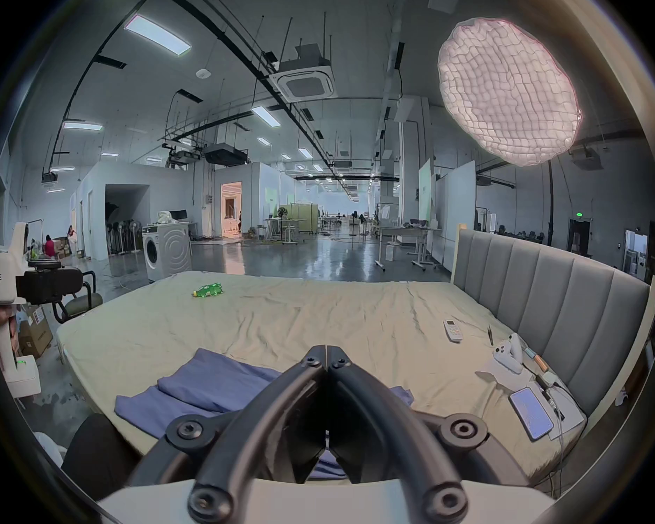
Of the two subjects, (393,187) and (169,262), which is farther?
(393,187)

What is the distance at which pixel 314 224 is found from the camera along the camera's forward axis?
7152 mm

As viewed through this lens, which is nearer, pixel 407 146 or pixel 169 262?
pixel 169 262

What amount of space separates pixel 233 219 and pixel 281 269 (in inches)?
211.35

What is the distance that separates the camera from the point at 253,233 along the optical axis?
279.27 inches

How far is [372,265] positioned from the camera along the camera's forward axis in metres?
3.64

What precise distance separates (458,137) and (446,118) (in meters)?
0.92

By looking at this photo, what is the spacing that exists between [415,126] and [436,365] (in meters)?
7.08

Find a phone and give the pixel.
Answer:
(532,411)

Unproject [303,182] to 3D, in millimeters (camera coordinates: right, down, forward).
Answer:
(-954, -3106, 7376)

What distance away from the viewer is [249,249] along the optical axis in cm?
523.3

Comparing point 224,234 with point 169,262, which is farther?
point 224,234

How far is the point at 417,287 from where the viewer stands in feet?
3.55

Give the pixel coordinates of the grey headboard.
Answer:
[558, 306]

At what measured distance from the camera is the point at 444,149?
19.572 ft

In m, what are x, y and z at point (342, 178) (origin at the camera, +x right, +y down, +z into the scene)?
(0.555, -3.195, 7.154)

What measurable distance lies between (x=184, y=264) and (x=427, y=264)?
14.196 ft

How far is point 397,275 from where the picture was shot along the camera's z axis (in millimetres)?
2971

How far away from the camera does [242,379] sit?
0.41m

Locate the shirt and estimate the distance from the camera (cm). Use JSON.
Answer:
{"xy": [216, 386], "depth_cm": 37.0}
